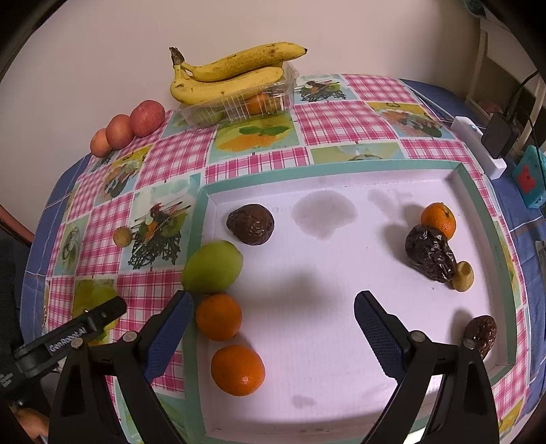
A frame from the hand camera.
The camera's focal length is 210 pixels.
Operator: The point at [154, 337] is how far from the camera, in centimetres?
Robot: 6.6 cm
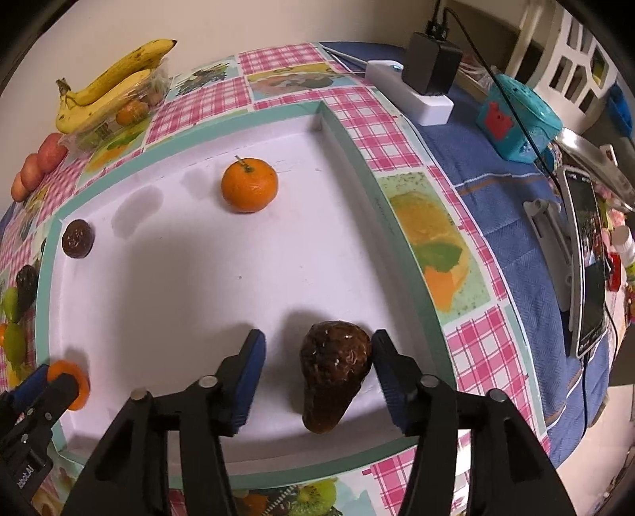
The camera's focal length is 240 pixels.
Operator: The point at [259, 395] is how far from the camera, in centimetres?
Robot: 11.2 cm
